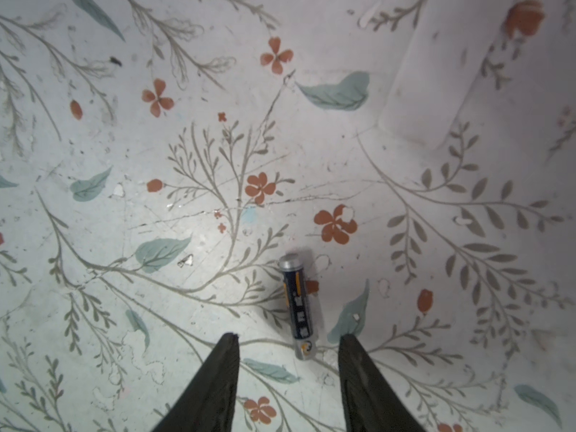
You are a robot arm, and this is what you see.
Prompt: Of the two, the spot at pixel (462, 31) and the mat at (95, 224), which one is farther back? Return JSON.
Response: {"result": "mat at (95, 224)"}

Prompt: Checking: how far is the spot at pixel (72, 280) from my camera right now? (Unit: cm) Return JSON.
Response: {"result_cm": 12.7}

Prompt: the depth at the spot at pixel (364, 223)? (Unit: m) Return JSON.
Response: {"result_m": 0.101}

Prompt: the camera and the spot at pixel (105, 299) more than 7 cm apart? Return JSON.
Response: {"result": true}

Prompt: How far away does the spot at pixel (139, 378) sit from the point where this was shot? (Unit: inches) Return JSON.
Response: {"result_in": 5.2}

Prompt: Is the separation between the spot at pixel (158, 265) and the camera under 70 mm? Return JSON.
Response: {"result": false}

